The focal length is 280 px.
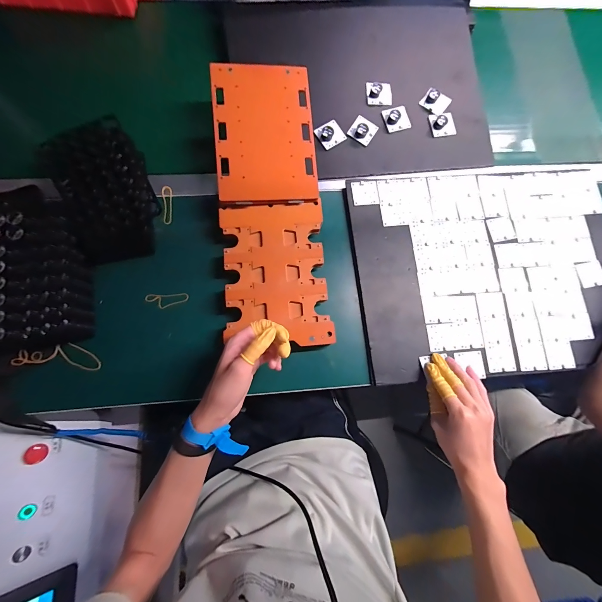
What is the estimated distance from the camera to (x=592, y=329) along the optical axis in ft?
1.552

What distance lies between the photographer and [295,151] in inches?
17.91

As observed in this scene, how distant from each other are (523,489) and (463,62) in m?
0.920

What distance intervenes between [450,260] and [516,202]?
17.3 cm

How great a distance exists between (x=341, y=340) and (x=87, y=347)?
0.411m

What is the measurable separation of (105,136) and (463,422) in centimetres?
66.2

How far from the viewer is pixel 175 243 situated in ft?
1.532

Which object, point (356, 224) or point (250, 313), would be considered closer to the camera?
point (250, 313)

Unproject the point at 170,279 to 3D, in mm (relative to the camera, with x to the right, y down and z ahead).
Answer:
(-221, -36, 470)

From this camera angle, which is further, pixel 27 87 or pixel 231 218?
pixel 27 87

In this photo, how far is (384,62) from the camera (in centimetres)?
52.6

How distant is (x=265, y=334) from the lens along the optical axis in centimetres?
32.5

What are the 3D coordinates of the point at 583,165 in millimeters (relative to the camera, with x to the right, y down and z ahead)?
(537, -258, 527)

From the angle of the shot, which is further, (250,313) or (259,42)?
(259,42)

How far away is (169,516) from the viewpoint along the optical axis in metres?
0.350

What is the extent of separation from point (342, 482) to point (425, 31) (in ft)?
2.654

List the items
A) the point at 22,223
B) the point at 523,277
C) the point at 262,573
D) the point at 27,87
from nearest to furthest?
the point at 262,573, the point at 22,223, the point at 523,277, the point at 27,87

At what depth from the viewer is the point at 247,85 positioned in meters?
0.451

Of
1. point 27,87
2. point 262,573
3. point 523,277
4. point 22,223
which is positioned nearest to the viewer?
point 262,573

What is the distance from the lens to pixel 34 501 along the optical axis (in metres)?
0.448

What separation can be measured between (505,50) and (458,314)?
561mm

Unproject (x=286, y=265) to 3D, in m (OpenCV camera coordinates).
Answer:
(-0.024, -0.056, 0.445)

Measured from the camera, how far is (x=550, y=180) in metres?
0.520
